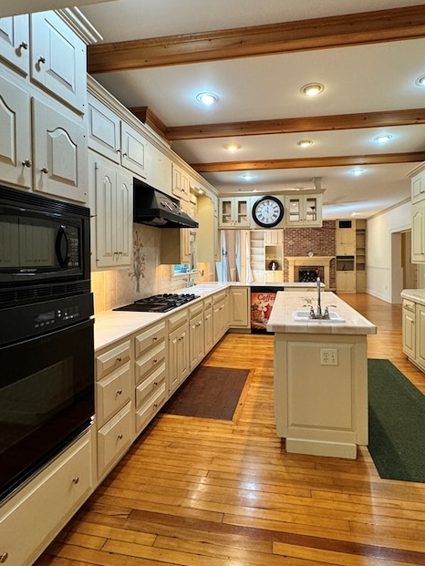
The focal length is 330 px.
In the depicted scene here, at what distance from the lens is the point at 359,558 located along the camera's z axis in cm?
155

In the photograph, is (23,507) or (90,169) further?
(90,169)

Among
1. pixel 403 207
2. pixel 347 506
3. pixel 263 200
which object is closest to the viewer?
pixel 347 506

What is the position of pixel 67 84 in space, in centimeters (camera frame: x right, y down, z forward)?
(-72, -101, 163)

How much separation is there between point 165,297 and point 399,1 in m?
3.13

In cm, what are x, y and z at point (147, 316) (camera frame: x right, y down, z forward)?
(-52, 26, 270)

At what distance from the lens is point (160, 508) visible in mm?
1908

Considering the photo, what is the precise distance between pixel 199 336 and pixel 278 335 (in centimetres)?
173

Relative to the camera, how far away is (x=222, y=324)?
207 inches

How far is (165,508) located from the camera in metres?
1.91

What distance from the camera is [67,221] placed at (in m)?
1.58

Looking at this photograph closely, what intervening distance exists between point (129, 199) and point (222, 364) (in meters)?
2.47

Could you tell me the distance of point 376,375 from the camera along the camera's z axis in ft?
12.3

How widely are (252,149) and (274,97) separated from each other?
141cm

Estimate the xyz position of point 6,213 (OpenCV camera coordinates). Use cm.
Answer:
(-76, -26, 125)

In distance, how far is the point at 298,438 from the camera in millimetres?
2369

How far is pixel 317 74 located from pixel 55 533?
3356 mm

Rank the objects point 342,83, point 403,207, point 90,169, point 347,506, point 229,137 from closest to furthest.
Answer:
1. point 347,506
2. point 90,169
3. point 342,83
4. point 229,137
5. point 403,207

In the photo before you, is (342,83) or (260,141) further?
(260,141)

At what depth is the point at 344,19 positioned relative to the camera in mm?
1886

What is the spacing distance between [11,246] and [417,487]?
8.23ft

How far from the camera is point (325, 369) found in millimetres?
2281

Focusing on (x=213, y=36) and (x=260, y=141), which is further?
(x=260, y=141)
